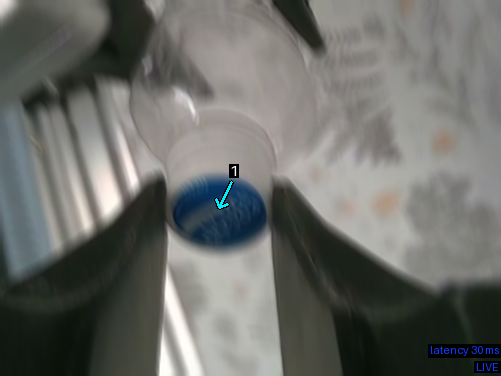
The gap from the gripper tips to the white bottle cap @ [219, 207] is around 29mm.
